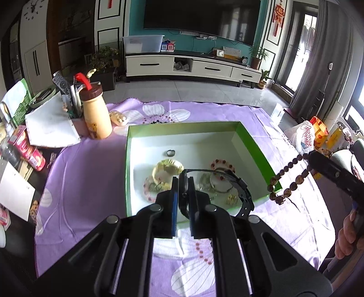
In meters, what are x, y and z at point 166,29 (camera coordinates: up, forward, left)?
(1.550, 1.419, 0.217)

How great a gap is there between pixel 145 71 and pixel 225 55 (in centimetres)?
123.4

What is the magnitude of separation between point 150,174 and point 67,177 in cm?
21.1

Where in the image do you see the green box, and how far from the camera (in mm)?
[255,147], 290 mm

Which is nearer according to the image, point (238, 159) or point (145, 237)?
point (145, 237)

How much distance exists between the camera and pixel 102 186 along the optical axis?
0.25m

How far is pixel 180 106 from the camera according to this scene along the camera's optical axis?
1.609 feet

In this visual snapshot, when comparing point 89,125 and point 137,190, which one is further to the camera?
point 89,125

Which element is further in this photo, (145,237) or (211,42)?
(211,42)

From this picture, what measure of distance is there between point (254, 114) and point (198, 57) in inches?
55.31

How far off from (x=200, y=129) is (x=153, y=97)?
1.25m

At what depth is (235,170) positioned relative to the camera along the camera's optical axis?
12.63 inches

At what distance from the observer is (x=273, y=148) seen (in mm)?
398

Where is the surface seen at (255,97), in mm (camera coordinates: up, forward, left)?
(729, 1854, -1126)

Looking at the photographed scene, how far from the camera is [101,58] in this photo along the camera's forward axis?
4.320ft

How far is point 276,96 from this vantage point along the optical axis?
2.12 meters

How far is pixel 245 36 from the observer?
1535mm

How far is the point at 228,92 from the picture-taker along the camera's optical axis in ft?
5.77
